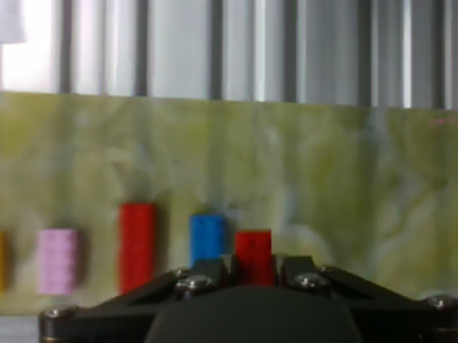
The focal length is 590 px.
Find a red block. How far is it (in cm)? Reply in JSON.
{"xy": [137, 213], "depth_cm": 29.1}
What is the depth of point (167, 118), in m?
0.305
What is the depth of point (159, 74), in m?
0.308
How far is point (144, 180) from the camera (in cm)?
30.3
